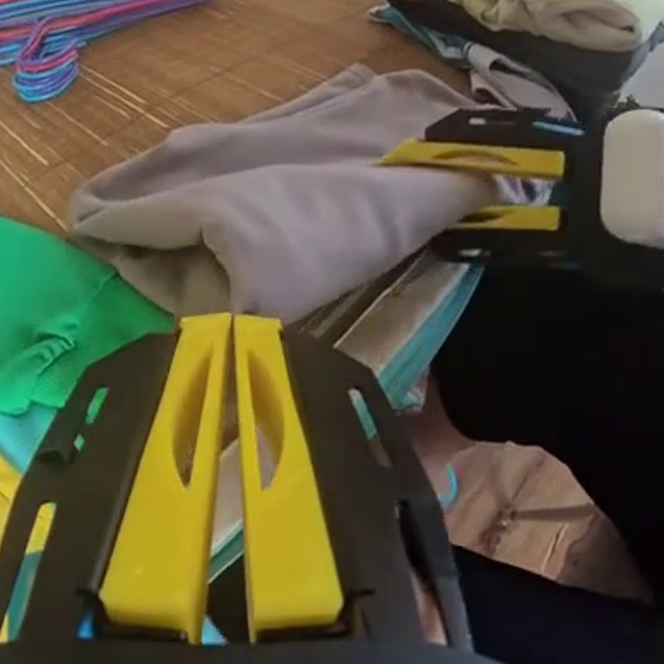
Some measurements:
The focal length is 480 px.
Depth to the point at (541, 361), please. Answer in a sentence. I'd estimate 37.4 cm.
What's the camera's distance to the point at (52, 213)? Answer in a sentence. I'd estimate 35.6 cm.
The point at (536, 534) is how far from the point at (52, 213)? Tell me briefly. Roughly 96.9 cm in a straight line.
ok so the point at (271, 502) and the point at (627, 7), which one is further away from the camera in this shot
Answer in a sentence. I think the point at (627, 7).
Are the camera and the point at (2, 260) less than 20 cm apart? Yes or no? no
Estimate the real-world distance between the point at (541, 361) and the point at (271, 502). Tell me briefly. Roughly 34.7 cm in a straight line.
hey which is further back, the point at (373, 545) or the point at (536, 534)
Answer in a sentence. I think the point at (536, 534).
